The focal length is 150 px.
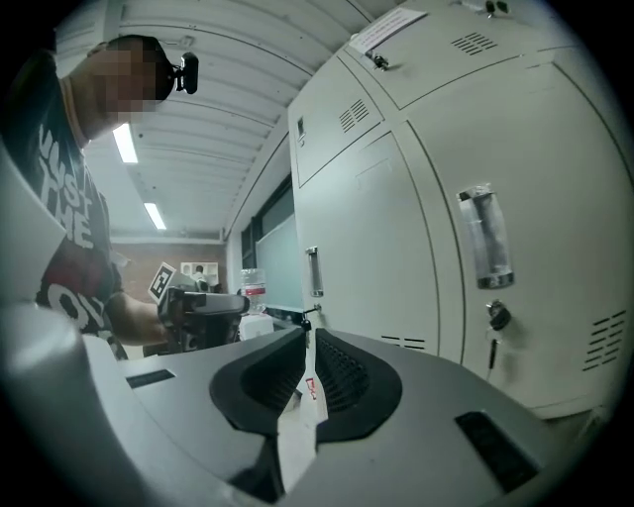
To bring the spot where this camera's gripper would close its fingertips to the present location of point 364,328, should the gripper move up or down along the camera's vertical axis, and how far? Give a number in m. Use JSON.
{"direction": "down", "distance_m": 0.068}

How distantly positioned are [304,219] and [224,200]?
3229 mm

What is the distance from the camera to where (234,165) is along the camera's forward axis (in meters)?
1.932

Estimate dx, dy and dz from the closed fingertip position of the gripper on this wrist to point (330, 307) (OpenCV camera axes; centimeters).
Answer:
(3.9, 5.1, 18.4)

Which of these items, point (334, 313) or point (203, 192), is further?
point (203, 192)

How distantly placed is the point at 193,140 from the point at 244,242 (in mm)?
2702

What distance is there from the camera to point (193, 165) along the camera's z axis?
1663 millimetres

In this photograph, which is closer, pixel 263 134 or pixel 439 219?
pixel 439 219

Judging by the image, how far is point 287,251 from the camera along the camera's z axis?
6.609ft

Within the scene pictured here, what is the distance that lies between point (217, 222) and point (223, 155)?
243.3 centimetres

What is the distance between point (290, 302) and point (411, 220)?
194.8 centimetres

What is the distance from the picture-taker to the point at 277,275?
2.228 m

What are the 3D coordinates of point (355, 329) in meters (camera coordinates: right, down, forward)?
(0.071, 0.129, 0.242)

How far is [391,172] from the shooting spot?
0.190m

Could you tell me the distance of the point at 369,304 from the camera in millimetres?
221

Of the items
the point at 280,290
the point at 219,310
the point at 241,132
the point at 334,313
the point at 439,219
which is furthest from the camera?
the point at 280,290

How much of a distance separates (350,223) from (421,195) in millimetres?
122

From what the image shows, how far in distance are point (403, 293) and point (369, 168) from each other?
20.1 cm

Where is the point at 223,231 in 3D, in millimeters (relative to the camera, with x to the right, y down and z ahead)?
(-2782, -750, 4129)

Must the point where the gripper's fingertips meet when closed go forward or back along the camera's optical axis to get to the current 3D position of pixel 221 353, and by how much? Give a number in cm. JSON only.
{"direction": "back", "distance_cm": 3.9}

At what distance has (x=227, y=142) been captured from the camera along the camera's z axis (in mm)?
1481

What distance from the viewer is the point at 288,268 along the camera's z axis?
6.537 feet

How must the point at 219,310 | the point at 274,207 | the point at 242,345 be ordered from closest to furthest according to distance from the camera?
the point at 242,345 → the point at 219,310 → the point at 274,207

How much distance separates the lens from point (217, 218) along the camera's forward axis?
3.423 m

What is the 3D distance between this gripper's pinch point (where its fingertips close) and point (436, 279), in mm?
160

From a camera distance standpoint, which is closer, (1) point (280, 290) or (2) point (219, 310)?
(2) point (219, 310)

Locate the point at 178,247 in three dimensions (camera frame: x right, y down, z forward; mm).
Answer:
(-3854, -247, 3386)
